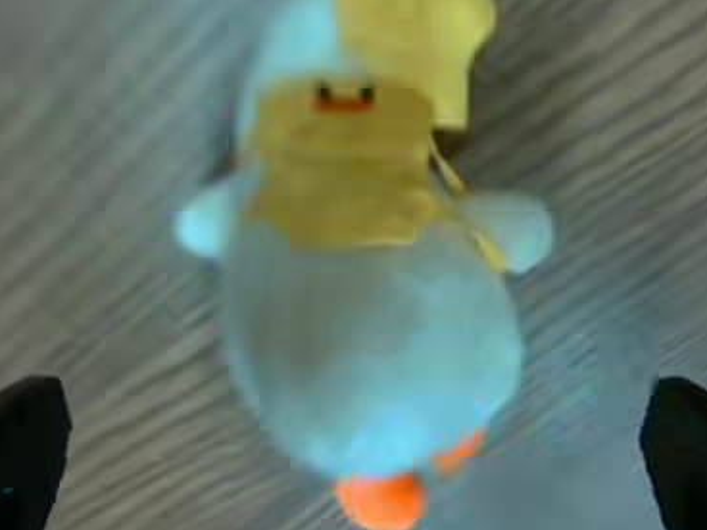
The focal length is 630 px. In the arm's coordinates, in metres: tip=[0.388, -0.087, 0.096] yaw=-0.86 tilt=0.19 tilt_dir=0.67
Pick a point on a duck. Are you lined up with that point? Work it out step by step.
Duck: pixel (362, 254)
Going straight down, the gripper lands at: (344, 311)
Error right in the picture ≈ 0.004 m
Error up in the picture ≈ 0.010 m
Picture right, in the arm's axes = (cos(yaw), sin(yaw)) = (cos(-0.86), sin(-0.86)) = (0.652, -0.758)
Picture up, in the arm's axes = (-sin(yaw), cos(yaw)) = (0.758, 0.652)
Move = error right × picture right + error up × picture up = 0.004 × (0.652, -0.758) + 0.010 × (0.758, 0.652) = (0.010, 0.003) m
New position = tip + move = (0.388, -0.087) + (0.010, 0.003) = (0.398, -0.084) m
Distance to move = √(0.010² + 0.003²) = 0.010 m
Lined up (within 0.02 m)? 0.010 < 0.02, so yes
